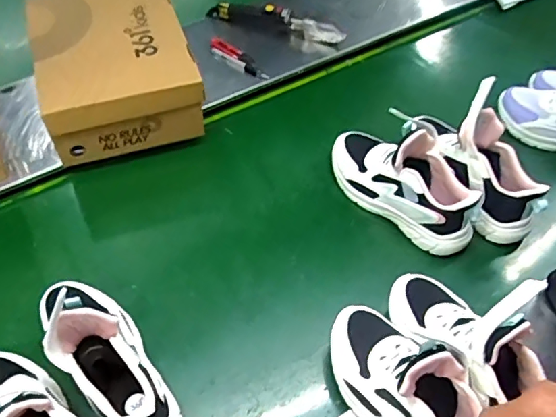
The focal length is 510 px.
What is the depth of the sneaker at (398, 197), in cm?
79.0
